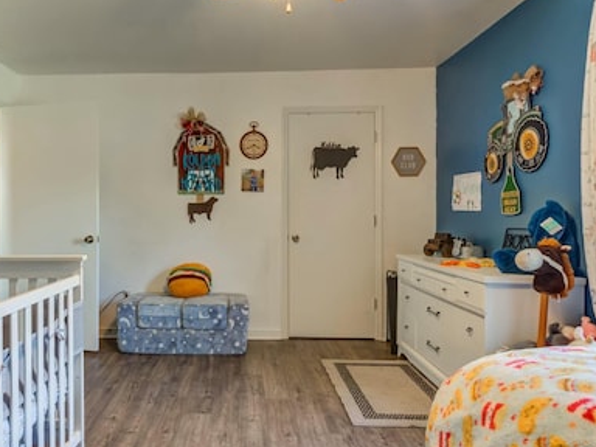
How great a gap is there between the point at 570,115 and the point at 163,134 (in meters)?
2.79

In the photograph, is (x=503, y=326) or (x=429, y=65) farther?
(x=429, y=65)

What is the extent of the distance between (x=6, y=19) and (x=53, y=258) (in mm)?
1826

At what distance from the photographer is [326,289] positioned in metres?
3.79

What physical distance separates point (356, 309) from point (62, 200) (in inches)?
103

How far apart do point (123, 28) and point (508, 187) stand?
8.61ft

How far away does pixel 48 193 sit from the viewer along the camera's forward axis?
125 inches

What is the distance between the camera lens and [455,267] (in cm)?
263

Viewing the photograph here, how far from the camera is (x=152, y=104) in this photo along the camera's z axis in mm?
3578

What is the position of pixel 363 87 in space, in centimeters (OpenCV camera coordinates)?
(53, -116, 380)

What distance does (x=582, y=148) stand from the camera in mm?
2103

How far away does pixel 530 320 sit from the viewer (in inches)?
91.4

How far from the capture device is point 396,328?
3471mm

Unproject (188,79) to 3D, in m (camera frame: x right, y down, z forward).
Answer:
(-0.96, -1.25, 3.60)

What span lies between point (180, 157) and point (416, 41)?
6.57ft

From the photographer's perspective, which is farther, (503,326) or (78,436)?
(503,326)

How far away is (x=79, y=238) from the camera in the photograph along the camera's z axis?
319 centimetres

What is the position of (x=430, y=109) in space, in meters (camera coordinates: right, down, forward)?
(1.09, -0.97, 3.88)

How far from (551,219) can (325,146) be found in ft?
6.05

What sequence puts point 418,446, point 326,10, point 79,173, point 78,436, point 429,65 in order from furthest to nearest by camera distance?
point 429,65, point 79,173, point 326,10, point 418,446, point 78,436

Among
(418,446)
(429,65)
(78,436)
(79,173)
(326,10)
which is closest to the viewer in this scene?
(78,436)

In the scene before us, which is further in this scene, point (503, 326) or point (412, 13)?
point (412, 13)

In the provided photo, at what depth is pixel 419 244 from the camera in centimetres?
389
